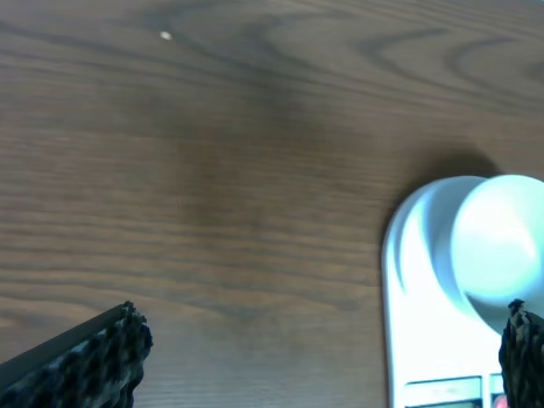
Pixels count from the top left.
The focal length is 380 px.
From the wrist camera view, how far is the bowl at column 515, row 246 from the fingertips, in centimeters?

Approximately 26.3 centimeters.

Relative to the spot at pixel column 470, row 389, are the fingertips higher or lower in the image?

Higher.

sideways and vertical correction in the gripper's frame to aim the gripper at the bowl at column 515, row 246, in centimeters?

15.4 centimeters right and 9.8 centimeters down.

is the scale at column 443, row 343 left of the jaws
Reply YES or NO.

NO

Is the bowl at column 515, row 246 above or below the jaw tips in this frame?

Above.

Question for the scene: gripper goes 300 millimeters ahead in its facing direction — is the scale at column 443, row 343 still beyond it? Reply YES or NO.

NO

